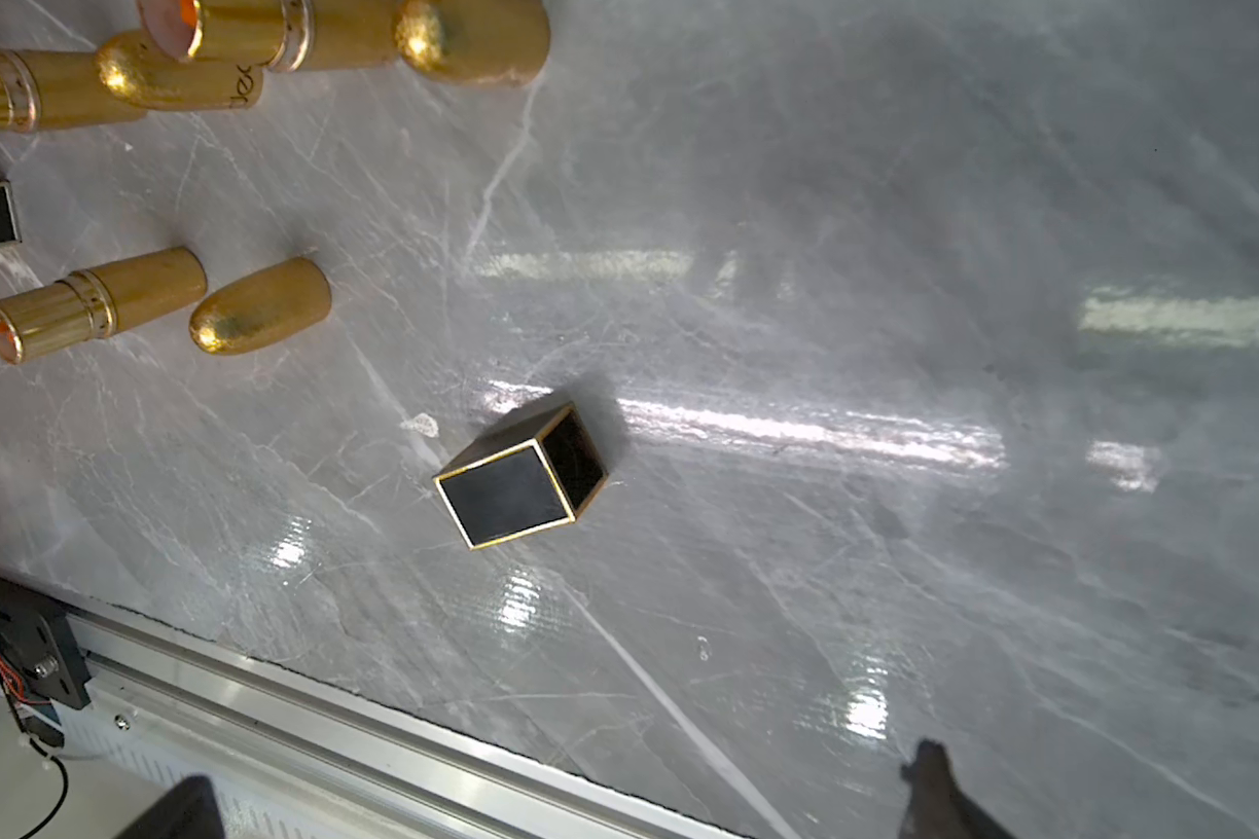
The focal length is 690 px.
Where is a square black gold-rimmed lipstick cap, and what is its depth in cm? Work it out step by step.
Location: (517, 487)
Edges: (454, 515), (595, 447)
Span in the image = sqrt((595 - 454)**2 + (515 - 447)**2) = 157 px
Real span ~ 4.2 cm
Distance = focal length * real span / span in the image = 690 * 4.2 / 157 = 18.5 cm
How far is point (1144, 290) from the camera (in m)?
0.13
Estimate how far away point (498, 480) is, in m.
0.18
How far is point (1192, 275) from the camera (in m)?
0.12
